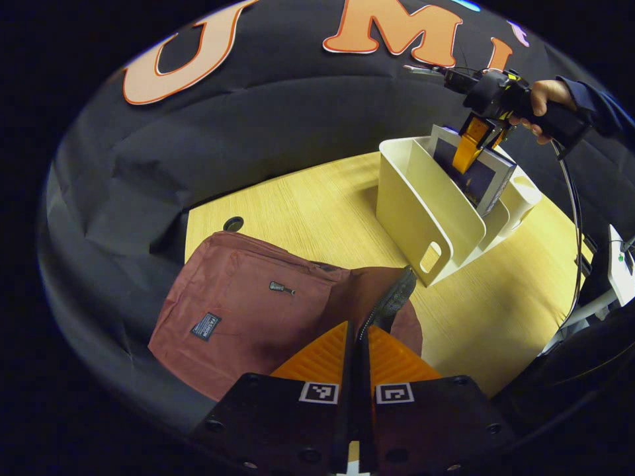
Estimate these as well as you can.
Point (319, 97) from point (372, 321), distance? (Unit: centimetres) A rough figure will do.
In the real scene, point (319, 97) and point (372, 321) are separated by 49 cm, point to point.
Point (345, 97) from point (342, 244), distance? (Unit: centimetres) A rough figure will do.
In the real scene, point (345, 97) and point (342, 244) are separated by 39 cm, point to point.
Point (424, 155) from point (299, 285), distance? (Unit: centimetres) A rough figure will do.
In the real scene, point (424, 155) and point (299, 285) are separated by 35 cm, point to point.
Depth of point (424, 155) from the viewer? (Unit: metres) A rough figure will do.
The estimated depth of point (424, 155) from the camera is 0.34 m.
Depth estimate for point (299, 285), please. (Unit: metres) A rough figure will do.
In this image, the depth of point (299, 285) is roughly 0.30 m.
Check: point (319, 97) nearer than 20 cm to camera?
No
